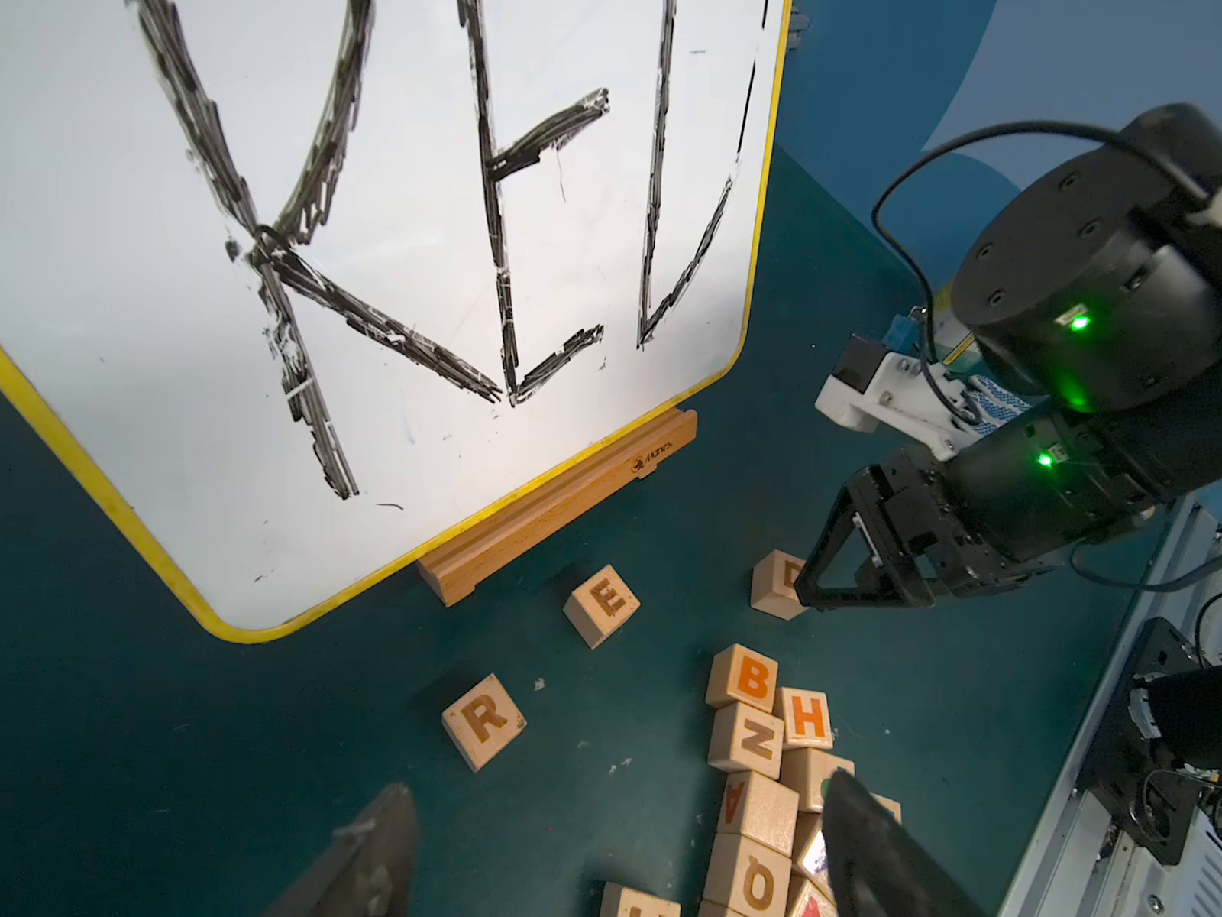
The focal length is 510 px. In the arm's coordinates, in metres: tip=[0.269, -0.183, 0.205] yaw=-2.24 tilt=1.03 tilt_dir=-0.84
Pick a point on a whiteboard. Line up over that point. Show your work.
Whiteboard: at (326, 256)
Where the gripper would land: (509, 798)
Error right in the picture ~ -0.090 m
Error up in the picture ~ 0.140 m
Picture right, in the arm's axes = (cos(yaw), sin(yaw)) = (cos(-2.24), sin(-2.24)) = (-0.620, -0.784)
Picture up, in the arm's axes = (-sin(yaw), cos(yaw)) = (0.784, -0.620)
Move = error right * picture right + error up * picture up = -0.090 * (-0.620, -0.784) + 0.140 * (0.784, -0.620) = (0.166, -0.016) m
Target = tip + move = (0.269, -0.183) + (0.166, -0.016) = (0.435, -0.199) m
Length of the move = sqrt(0.166**2 + (-0.016)**2) = 0.167 m
Lined up to begin with (within 0.02 m)? 0.167 >= 0.02, so no
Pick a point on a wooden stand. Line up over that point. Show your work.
Wooden stand: at (499, 539)
Where the gripper would land: (509, 798)
Error right in the picture ~ -0.021 m
Error up in the picture ~ 0.103 m
Picture right, in the arm's axes = (cos(yaw), sin(yaw)) = (cos(-2.24), sin(-2.24)) = (-0.620, -0.784)
Picture up, in the arm's axes = (-sin(yaw), cos(yaw)) = (0.784, -0.620)
Move = error right * picture right + error up * picture up = -0.021 * (-0.620, -0.784) + 0.103 * (0.784, -0.620) = (0.094, -0.047) m
Target = tip + move = (0.269, -0.183) + (0.094, -0.047) = (0.363, -0.230) m
Length of the move = sqrt(0.094**2 + (-0.047)**2) = 0.105 m
Lined up to begin with (within 0.02 m)? 0.105 >= 0.02, so no
